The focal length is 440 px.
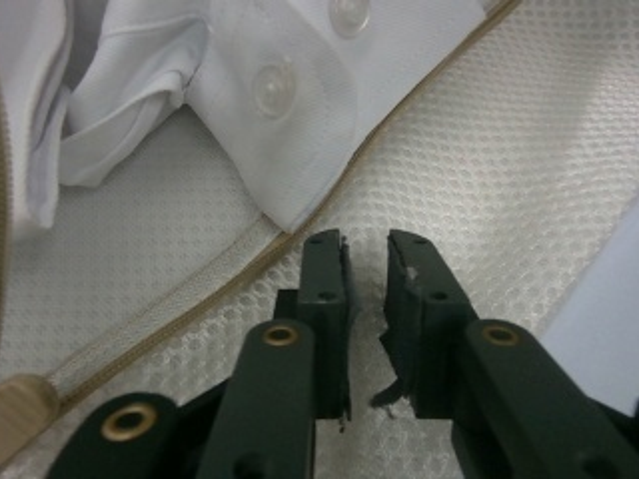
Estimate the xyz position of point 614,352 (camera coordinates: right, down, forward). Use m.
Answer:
(0.078, 0.030, 0.111)

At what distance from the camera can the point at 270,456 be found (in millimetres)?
47

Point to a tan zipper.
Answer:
(156,320)

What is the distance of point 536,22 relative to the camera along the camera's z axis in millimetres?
152

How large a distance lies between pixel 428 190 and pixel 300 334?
0.080m

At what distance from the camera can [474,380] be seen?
0.060 metres

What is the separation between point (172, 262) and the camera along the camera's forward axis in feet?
0.435

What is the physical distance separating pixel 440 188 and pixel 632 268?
0.059 metres

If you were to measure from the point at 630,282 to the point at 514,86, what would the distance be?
75 millimetres

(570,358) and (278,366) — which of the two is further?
(570,358)

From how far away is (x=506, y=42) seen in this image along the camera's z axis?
15.2 centimetres

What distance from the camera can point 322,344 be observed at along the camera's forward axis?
7.5cm

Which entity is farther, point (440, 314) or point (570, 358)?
point (570, 358)

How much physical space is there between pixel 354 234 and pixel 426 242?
24 mm

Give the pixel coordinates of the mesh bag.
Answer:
(526, 140)

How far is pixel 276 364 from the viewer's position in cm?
6.1

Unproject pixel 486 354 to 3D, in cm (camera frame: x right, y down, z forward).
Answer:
(2.3, 1.6, 6.0)

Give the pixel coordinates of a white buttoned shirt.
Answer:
(238,60)

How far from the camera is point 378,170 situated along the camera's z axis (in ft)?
0.437

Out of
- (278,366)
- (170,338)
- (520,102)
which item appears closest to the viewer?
(278,366)
